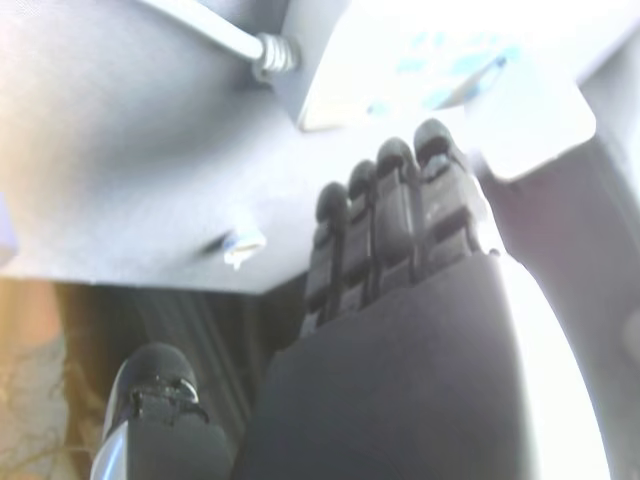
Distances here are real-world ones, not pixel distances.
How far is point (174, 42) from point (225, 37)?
24 mm

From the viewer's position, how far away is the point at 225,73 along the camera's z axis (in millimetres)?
155

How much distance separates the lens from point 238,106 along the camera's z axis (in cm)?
18.0

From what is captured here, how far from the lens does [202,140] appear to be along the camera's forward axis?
0.189 meters

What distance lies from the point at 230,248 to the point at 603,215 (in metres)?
0.525

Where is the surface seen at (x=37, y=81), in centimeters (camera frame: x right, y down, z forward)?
(-10.9, -6.2, 11.4)

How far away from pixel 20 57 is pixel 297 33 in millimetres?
97

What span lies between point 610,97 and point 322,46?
0.540m

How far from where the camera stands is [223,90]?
0.164 meters

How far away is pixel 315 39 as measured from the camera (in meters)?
0.128

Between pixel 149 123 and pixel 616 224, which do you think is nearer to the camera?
pixel 149 123

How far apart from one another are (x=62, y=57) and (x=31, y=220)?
0.341 ft

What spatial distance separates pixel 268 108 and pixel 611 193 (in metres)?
0.520

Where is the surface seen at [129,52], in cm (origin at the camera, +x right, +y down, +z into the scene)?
(-8.1, -7.7, 12.3)

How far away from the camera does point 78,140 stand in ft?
0.477

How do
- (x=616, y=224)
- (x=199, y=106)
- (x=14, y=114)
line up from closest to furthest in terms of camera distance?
(x=14, y=114) < (x=199, y=106) < (x=616, y=224)

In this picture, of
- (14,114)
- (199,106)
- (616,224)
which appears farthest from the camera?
(616,224)

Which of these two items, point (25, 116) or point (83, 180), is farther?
point (83, 180)

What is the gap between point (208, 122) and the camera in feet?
0.588

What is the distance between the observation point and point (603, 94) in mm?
471

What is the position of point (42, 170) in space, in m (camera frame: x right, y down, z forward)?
(-0.138, -0.039, 0.148)

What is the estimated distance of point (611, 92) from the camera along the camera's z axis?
46.3 centimetres
